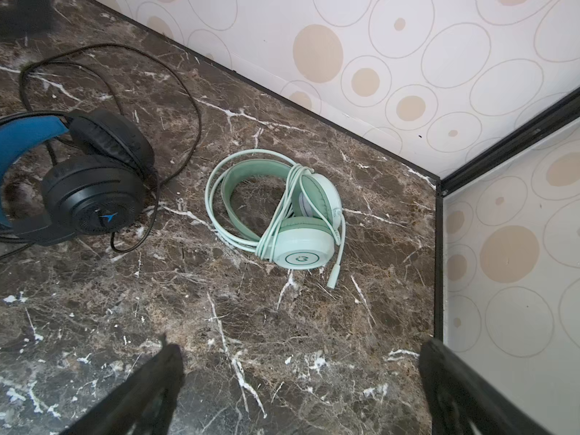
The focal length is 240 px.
quick check: the mint-green headset seen at (303,248) or the spot at (275,283) closer to cam?
the mint-green headset seen at (303,248)

Which is more close to camera, the corner walls seen at (558,264) or the spot at (366,110)?
the corner walls seen at (558,264)

Looking at this photo, would you say the spot at (200,408) is nearer to the camera than the spot at (40,175)? (Y/N)
Y

Depth estimate for the spot at (507,388), please.
35.5 cm

